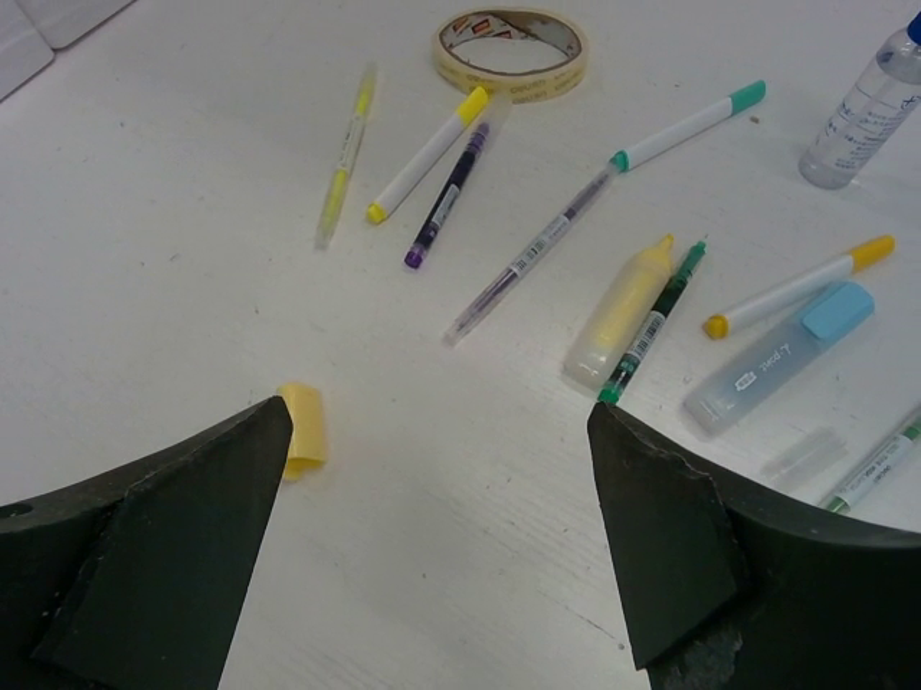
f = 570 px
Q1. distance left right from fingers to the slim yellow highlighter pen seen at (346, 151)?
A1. left 6.7 cm

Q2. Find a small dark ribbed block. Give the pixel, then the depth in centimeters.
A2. not in frame

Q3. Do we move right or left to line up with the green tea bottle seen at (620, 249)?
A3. green tea bottle not found

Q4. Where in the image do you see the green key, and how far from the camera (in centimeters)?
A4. can't see any green key

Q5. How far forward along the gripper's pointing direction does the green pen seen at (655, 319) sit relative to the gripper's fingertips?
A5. 12.0 cm

